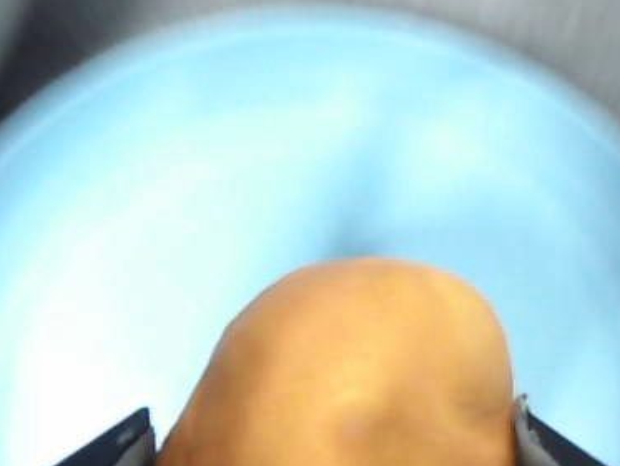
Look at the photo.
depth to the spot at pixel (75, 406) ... 0.188m.
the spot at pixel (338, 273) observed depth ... 0.119m.
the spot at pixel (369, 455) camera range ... 0.096m.
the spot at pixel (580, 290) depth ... 0.190m.
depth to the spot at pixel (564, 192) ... 0.189m.
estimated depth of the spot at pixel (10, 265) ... 0.185m.
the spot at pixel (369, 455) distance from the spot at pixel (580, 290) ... 0.113m.
